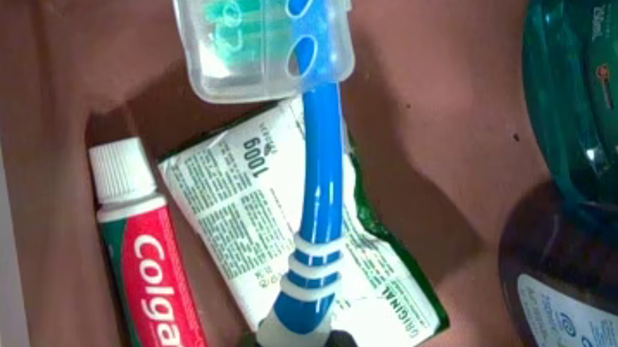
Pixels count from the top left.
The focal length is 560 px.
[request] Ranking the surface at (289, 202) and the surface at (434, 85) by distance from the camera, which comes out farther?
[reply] surface at (434, 85)
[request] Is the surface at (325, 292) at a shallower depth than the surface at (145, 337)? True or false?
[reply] True.
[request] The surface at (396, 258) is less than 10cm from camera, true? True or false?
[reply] False.
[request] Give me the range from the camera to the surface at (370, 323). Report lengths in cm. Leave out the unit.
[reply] 16.4
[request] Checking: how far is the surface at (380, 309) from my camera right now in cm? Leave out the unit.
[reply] 16.5
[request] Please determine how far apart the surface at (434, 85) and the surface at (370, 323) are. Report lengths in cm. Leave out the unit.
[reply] 8.7
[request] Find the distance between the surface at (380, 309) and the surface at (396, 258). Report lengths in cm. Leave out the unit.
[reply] 1.6
